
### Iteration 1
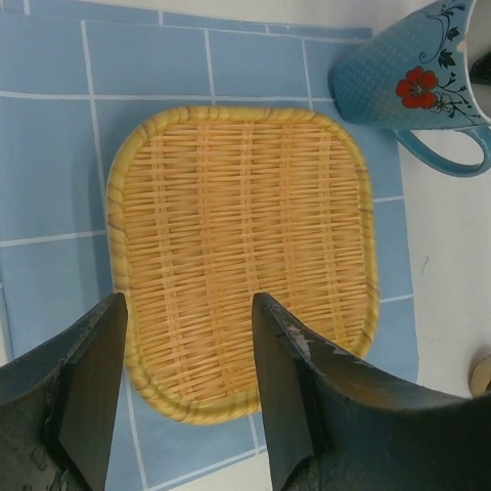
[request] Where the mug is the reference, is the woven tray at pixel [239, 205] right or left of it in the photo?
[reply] left
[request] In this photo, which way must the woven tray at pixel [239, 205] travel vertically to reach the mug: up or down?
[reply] up

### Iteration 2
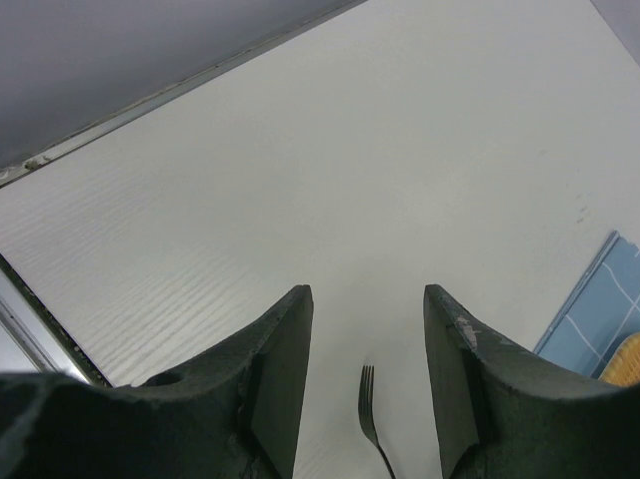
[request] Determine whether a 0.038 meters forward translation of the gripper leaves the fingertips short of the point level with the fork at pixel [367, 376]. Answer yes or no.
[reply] yes
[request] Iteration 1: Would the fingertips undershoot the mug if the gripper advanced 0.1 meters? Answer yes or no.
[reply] yes
